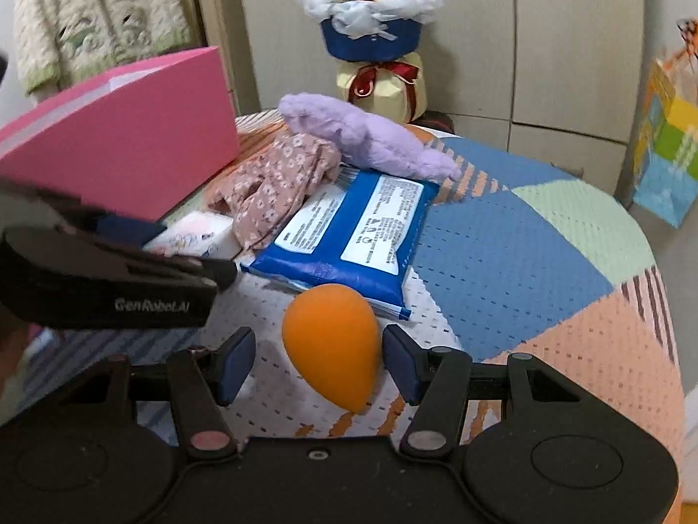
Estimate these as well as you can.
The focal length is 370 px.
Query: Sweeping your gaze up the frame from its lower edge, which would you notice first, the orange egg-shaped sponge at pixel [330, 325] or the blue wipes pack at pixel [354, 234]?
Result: the orange egg-shaped sponge
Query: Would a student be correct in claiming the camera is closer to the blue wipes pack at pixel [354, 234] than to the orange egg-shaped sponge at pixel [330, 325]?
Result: no
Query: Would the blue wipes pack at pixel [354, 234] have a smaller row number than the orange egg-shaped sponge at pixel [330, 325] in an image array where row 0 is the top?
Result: yes
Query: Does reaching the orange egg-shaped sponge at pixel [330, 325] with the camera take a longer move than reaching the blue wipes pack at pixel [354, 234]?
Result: no
